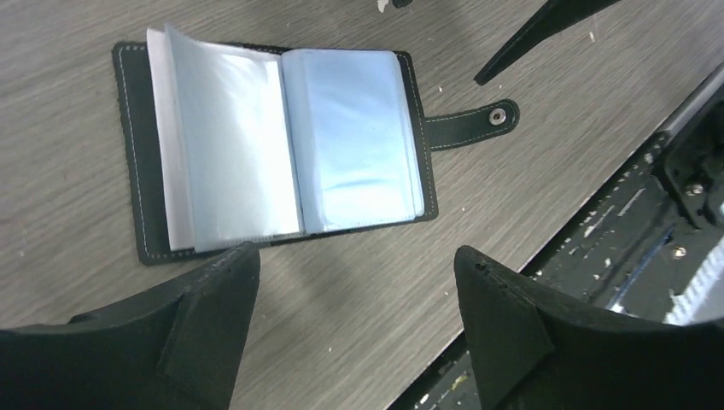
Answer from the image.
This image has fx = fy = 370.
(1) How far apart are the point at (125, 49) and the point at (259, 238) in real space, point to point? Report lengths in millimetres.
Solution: ~109 millimetres
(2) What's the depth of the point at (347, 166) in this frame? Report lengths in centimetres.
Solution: ~19.5 centimetres
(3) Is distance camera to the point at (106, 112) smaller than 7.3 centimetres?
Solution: no
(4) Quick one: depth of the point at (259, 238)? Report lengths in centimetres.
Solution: ~17.8 centimetres
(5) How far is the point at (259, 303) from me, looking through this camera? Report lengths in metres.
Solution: ~0.183 metres
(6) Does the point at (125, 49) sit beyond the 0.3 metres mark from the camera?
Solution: no
